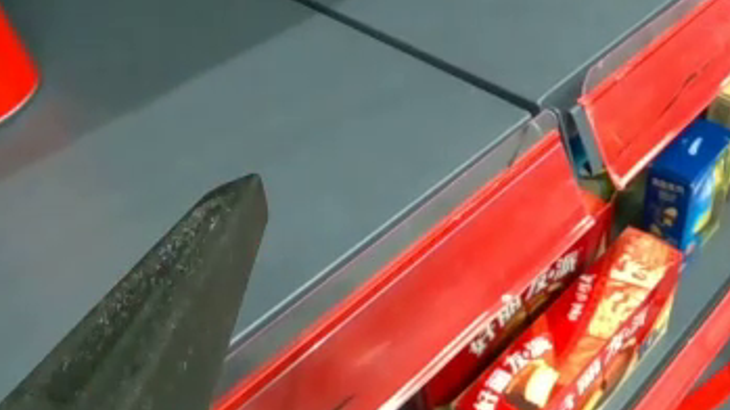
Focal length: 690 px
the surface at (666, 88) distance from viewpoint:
28.2 centimeters
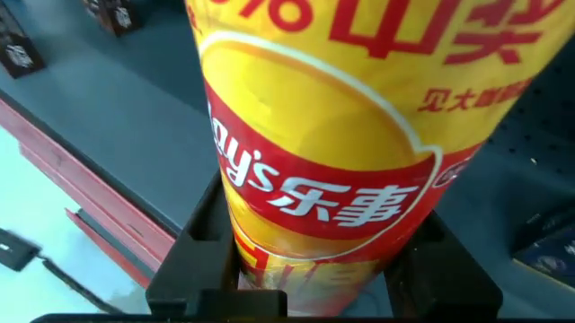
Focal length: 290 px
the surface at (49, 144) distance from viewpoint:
33.8 centimeters
